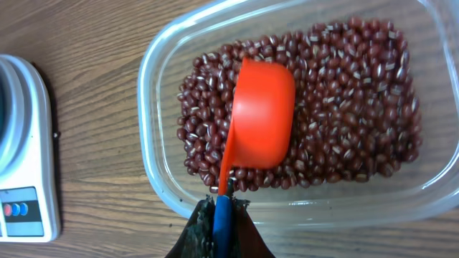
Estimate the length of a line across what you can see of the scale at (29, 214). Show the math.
True size ≈ 20.1 cm
Edges: (30, 64), (30, 241)
Apparent size = 241 - 64 = 177 px
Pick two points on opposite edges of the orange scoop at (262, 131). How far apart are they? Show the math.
True size ≈ 3.1 cm
Edges: (230, 125), (289, 136)
Apparent size = sqrt((289 - 230)^2 + (136 - 125)^2) = 60 px
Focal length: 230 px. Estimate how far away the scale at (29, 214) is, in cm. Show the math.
Distance = focal length * true size / apparent size = 230 * 20.1 / 177 = 26.1 cm
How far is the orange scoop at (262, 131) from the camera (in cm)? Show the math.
Distance = focal length * true size / apparent size = 230 * 3.1 / 60 = 11.9 cm
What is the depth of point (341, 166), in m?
0.13
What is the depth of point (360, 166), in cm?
12.4
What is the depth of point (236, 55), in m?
0.15
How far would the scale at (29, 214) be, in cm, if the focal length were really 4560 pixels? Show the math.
Distance = focal length * true size / apparent size = 4560 * 20.1 / 177 = 517.8 cm
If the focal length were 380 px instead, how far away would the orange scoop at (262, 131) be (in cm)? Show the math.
Distance = focal length * true size / apparent size = 380 * 3.1 / 60 = 19.6 cm
